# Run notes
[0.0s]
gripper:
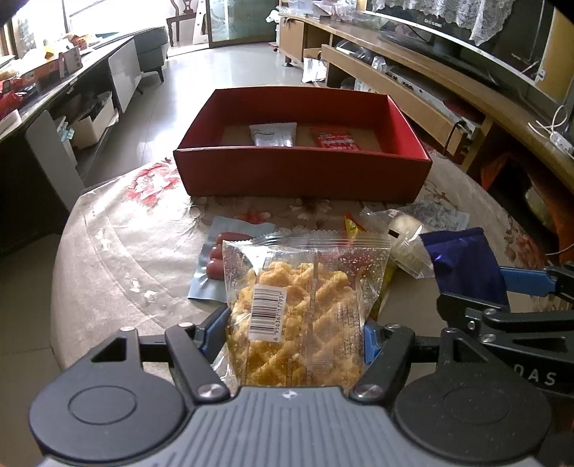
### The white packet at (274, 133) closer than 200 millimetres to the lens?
no

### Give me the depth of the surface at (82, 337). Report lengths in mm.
198 millimetres

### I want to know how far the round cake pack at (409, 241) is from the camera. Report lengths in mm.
218 millimetres

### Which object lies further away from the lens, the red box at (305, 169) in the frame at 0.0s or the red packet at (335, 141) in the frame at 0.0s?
the red packet

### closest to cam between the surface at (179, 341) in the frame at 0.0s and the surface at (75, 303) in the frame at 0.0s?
the surface at (179, 341) in the frame at 0.0s

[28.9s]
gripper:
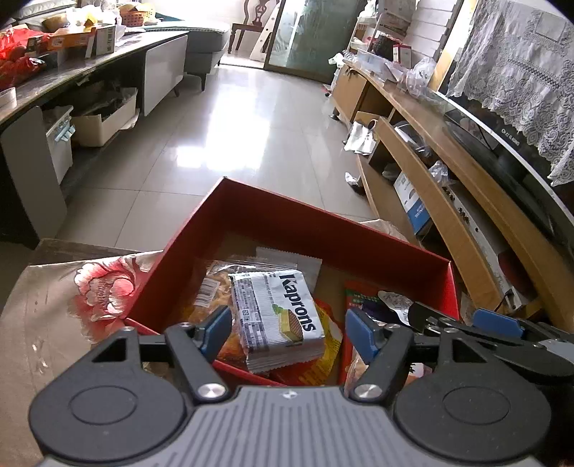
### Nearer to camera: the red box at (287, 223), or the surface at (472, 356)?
the surface at (472, 356)

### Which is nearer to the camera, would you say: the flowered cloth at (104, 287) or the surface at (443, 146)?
the flowered cloth at (104, 287)

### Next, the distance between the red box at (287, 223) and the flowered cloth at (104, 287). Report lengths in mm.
208 millimetres

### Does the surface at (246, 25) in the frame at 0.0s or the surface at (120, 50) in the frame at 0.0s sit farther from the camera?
the surface at (246, 25) in the frame at 0.0s

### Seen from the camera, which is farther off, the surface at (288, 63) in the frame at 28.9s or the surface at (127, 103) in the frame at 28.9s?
the surface at (288, 63) in the frame at 28.9s

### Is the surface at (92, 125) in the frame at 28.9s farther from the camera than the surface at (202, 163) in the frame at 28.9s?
no

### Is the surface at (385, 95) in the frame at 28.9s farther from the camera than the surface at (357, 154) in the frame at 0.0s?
yes

